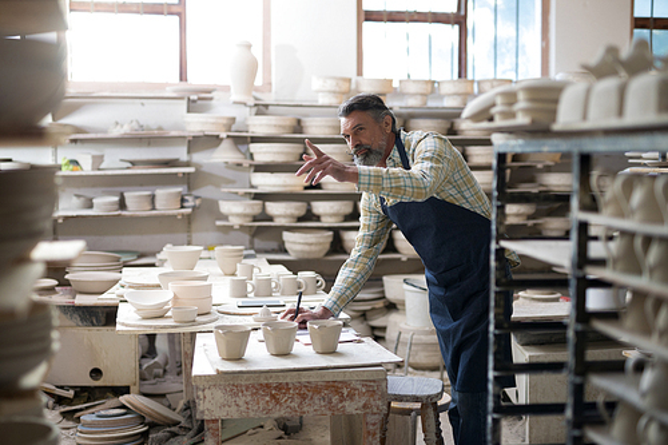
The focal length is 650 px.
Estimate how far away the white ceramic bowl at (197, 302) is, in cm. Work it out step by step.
Opposite edges: (171, 305), (212, 304)
Real size ≈ 17.5 cm
Size in pixels = √((212 − 171)² + (305 − 304)²) = 41 px
Depth = focal length × real size / size in pixels = 650 × 17.5 / 41 = 277.4 cm
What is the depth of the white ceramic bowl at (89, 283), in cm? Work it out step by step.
Opposite edges: (65, 277), (121, 277)
Real size ≈ 38.4 cm
Size in pixels = 121 − 65 = 56 px
Depth = focal length × real size / size in pixels = 650 × 38.4 / 56 = 445.7 cm
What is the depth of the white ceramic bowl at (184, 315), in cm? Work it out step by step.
Opposite edges: (171, 315), (197, 314)
Real size ≈ 10.5 cm
Size in pixels = √((197 − 171)² + (315 − 314)²) = 26 px
Depth = focal length × real size / size in pixels = 650 × 10.5 / 26 = 262.5 cm
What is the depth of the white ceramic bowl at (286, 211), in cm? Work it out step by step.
Opposite edges: (265, 210), (306, 210)
Real size ≈ 35.8 cm
Size in pixels = 306 − 265 = 41 px
Depth = focal length × real size / size in pixels = 650 × 35.8 / 41 = 567.6 cm
